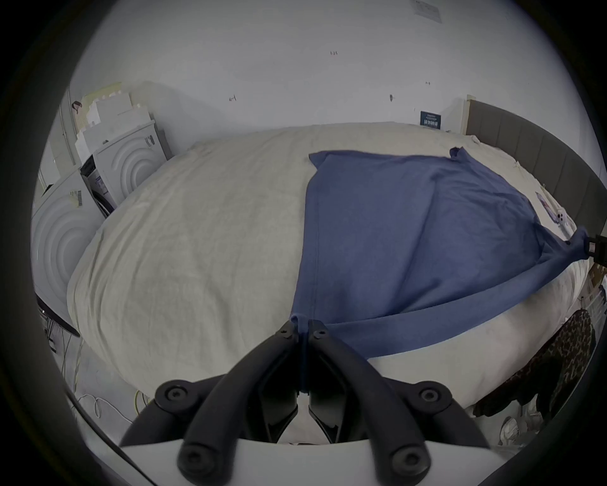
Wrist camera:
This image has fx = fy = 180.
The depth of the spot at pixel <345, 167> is 33.6 centimetres.
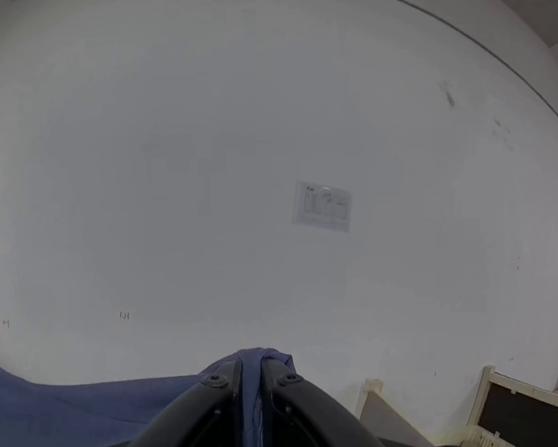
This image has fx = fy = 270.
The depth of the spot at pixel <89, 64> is 91.6 centimetres.
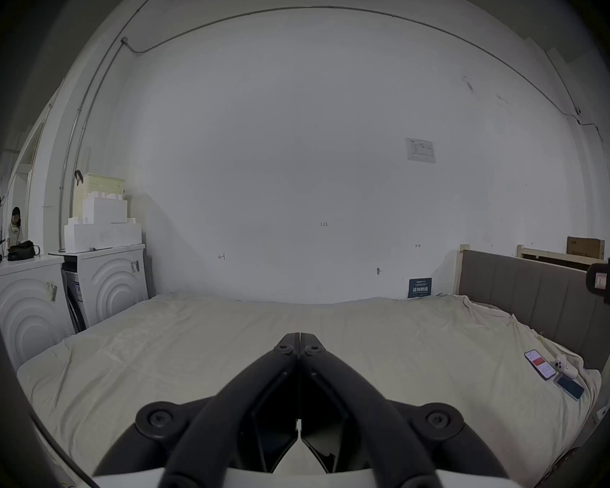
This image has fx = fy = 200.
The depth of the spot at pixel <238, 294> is 122.2 centimetres.
